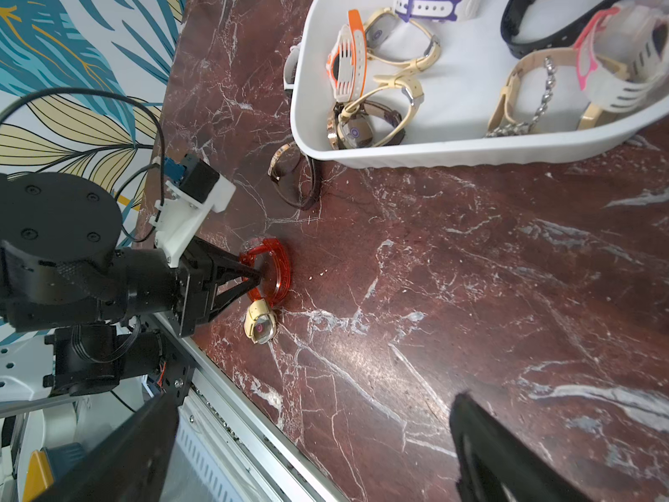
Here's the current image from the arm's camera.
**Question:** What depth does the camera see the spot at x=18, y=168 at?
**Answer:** Its depth is about 45.9 cm.

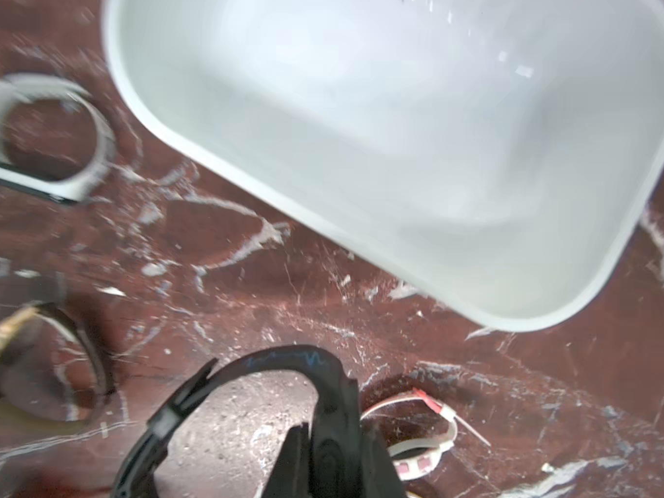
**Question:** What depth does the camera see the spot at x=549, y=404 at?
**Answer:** Its depth is about 22.0 cm.

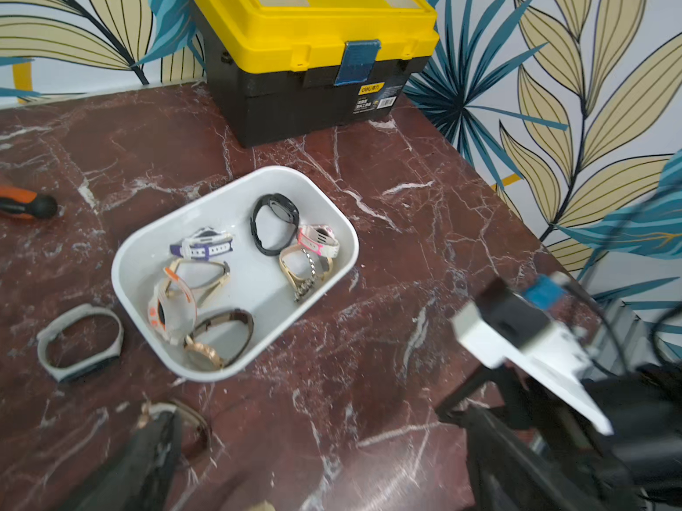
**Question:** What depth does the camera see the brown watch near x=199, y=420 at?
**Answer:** Its depth is about 27.2 cm.

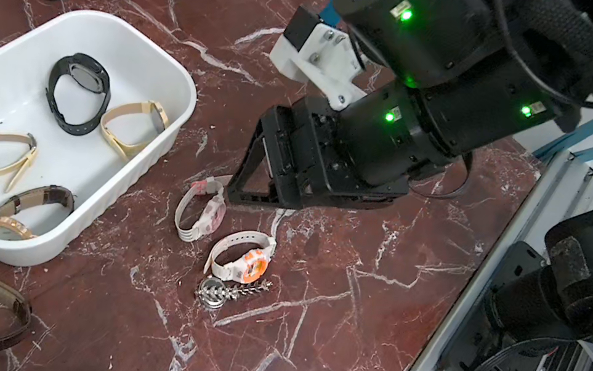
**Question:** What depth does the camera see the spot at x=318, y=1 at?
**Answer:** Its depth is about 68.8 cm.

